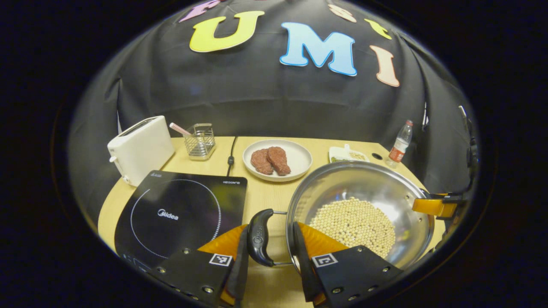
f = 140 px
Q: Need depth of the steel pot at pixel (363, 184) from the camera.
(A) 30.8 in
(B) 54.7 in
(C) 17.3 in
(D) 9.8 in
A: (D) 9.8 in
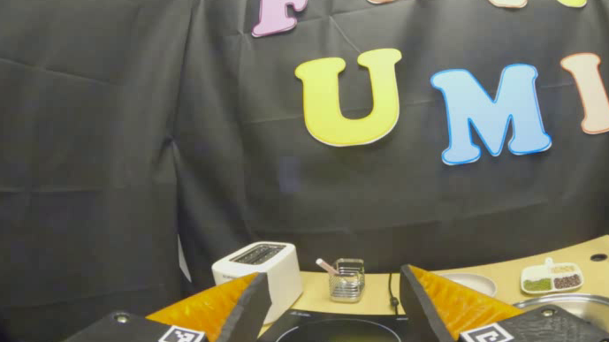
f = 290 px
Q: Need depth of pixel (313, 17) from the camera.
(A) 23.7 in
(B) 57.8 in
(C) 37.0 in
(D) 90.4 in
A: (C) 37.0 in
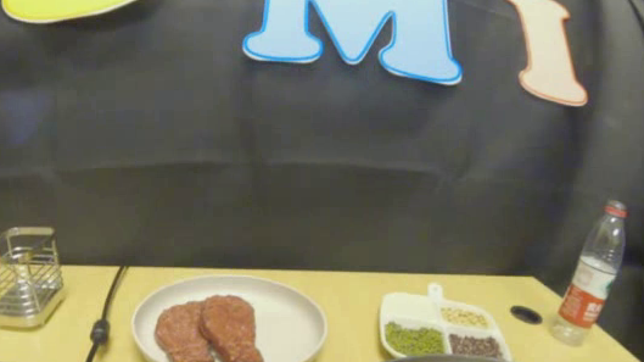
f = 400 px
Q: Need depth of pixel (240, 227) from the camera.
(A) 6.9 in
(B) 25.0 in
(C) 13.2 in
(D) 3.7 in
A: (B) 25.0 in
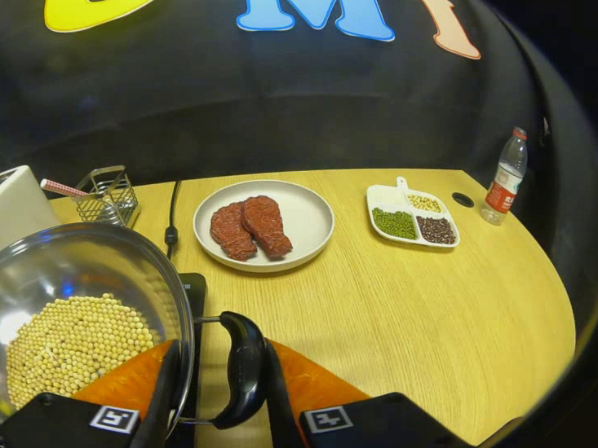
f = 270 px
Q: Need depth of the pot at pixel (64, 278) from the camera.
(A) 6.7 in
(B) 11.6 in
A: (A) 6.7 in
